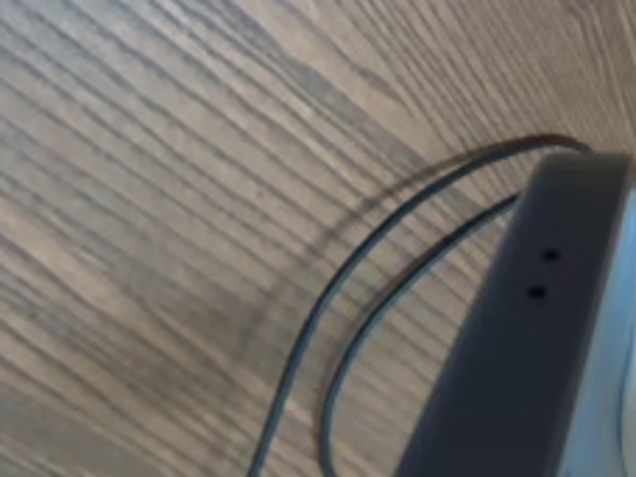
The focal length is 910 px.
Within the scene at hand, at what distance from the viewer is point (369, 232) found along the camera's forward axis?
37.8 cm

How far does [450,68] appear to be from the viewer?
36.0cm

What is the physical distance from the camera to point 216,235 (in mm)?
346

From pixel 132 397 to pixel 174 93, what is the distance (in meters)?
0.120

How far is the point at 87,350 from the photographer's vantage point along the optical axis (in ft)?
1.124

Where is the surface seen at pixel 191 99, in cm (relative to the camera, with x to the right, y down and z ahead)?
(-4.0, -4.6, 31.8)

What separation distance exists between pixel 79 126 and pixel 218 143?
0.047 m

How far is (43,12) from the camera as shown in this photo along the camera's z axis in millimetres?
287

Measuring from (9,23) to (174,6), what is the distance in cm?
4.8

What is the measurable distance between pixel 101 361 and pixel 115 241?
0.048m

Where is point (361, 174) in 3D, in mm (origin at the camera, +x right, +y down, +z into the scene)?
(18, -25, 363)

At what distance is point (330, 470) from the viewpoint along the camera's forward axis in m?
0.427

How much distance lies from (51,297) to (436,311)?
0.552 feet

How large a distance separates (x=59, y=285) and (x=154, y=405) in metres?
0.067

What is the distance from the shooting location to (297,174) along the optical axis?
1.147 feet

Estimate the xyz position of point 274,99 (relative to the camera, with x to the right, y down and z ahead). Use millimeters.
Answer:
(-14, -49, 332)

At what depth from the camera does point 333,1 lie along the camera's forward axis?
0.325 meters

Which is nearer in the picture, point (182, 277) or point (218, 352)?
point (182, 277)

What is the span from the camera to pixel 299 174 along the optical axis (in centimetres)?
35.0
